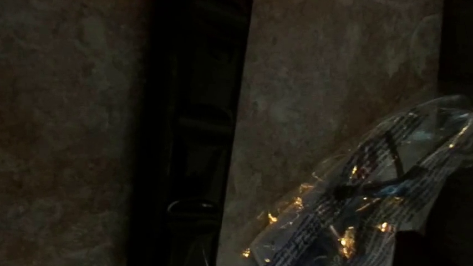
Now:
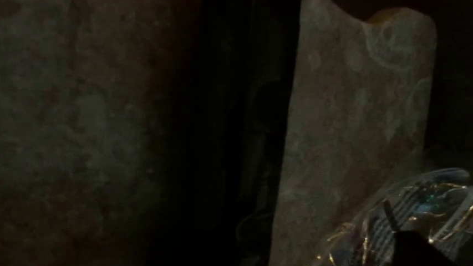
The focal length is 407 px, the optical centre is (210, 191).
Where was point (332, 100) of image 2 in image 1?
[320, 31]
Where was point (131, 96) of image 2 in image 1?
[125, 19]
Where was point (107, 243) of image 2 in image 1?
[112, 135]
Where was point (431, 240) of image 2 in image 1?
[425, 160]
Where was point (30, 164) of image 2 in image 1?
[49, 66]
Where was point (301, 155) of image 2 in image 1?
[290, 81]
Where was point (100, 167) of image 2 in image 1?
[102, 74]
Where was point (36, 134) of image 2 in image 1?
[52, 44]
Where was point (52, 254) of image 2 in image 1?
[69, 137]
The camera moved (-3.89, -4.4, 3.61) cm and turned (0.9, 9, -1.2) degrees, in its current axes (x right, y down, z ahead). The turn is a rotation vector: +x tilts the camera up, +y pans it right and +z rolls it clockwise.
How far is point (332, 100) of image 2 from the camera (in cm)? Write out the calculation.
Same point in image 1: (320, 31)
Lens distortion: small
Corrected for the turn = (320, 31) rotated by (-0.9, -9, 1.2) degrees = (256, 45)
Parallax in x = 256 − 332 = -76 px
Pixels from centre = 256 − 210 = 46 px
Depth = (focal length × move right − pixels from centre × move ahead) / parallax = (407 × (-3.89) − 46 × 3.61) / (-76) = (-1583.23 − 166.06) / (-76) = -1749.29 / (-76) = 23.0 cm
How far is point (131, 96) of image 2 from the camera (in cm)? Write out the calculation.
Same point in image 1: (125, 19)
Lens distortion: small
Corrected for the turn = (125, 19) rotated by (-0.9, -9, 1.2) degrees = (60, 16)
Parallax in y = 16 − 96 = -80 px
Pixels from centre = 16 − 191 = -175 px
Depth = (focal length × move down − pixels from centre × move ahead) / parallax = (407 × (-4.4) − (-175) × 3.61) / (-80) = (-1790.8 − (-631.75)) / (-80) = -1159.05 / (-80) = 14.5 cm
